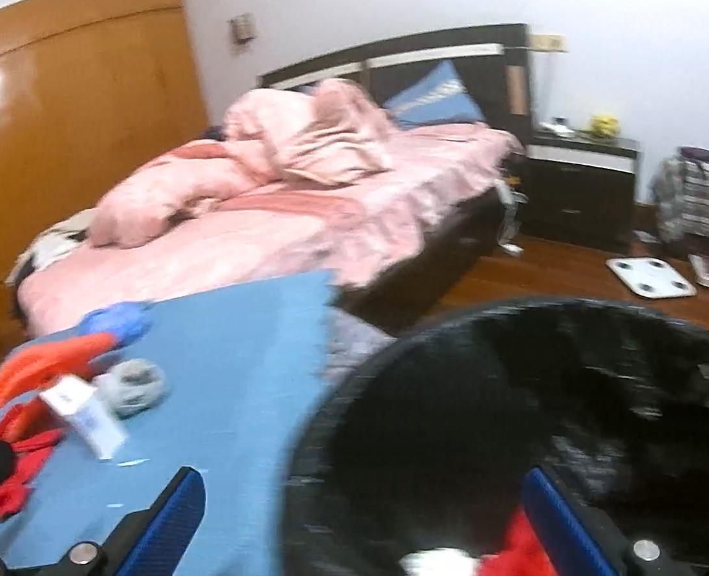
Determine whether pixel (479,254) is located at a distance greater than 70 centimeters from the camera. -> yep
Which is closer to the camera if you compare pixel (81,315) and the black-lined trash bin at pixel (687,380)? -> black-lined trash bin at pixel (687,380)
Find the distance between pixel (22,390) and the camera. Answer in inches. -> 10.0
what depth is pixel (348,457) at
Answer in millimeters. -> 219
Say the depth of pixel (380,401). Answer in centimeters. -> 26.0
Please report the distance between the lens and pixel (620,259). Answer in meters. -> 1.396
